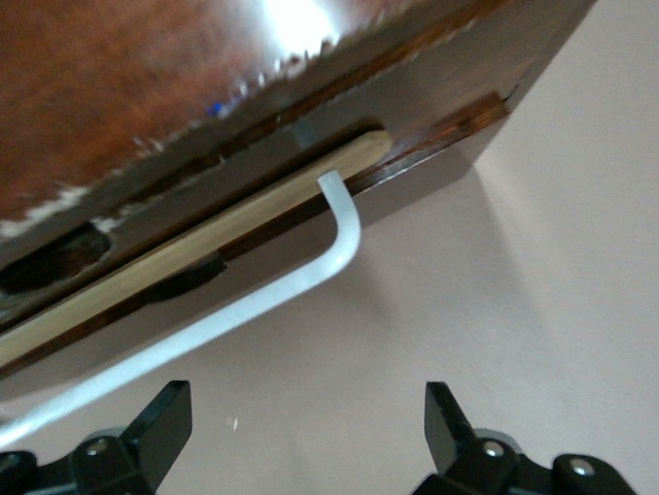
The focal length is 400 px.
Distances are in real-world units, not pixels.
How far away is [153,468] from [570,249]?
0.27 m

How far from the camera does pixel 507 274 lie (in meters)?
0.27

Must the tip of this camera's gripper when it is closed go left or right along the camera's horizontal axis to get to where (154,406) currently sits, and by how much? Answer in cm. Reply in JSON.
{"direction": "left", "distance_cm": 4.7}

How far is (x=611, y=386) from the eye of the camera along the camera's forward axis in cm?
25.5

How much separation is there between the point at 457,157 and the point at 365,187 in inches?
2.40

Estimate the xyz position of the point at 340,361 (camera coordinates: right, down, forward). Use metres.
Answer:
(0.005, 0.077, 0.280)

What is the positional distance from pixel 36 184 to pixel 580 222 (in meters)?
0.29

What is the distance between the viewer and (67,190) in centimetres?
8.2

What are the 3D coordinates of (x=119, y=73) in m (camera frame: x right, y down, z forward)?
(-0.044, -0.037, 0.082)

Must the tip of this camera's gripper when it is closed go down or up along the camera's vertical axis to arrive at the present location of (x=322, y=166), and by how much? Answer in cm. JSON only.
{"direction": "up", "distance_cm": 8.9}

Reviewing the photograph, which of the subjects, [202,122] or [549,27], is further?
[549,27]

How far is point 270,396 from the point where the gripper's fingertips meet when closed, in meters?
0.13

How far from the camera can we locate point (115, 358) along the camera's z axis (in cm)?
30.0

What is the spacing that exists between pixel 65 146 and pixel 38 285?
52mm

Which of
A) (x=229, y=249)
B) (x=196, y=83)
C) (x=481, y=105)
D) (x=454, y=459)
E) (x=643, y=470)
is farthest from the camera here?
(x=643, y=470)

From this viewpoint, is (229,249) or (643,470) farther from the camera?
(643,470)

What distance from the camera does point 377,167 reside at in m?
0.17

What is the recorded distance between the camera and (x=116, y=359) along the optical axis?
0.986 feet

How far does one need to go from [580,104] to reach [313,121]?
0.26 m

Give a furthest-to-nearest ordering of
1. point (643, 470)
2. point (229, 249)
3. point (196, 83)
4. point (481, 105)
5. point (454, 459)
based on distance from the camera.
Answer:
point (643, 470)
point (229, 249)
point (481, 105)
point (454, 459)
point (196, 83)

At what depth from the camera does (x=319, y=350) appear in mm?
282

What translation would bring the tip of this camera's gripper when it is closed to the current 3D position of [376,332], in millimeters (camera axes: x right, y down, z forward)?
(41, -6, 114)

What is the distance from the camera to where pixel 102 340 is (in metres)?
0.30

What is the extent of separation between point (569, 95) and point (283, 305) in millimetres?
249

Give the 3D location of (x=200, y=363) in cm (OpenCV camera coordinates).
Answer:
(-9.8, 8.2, 29.3)

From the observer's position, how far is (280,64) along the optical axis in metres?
0.08

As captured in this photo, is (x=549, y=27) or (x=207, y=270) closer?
(x=549, y=27)
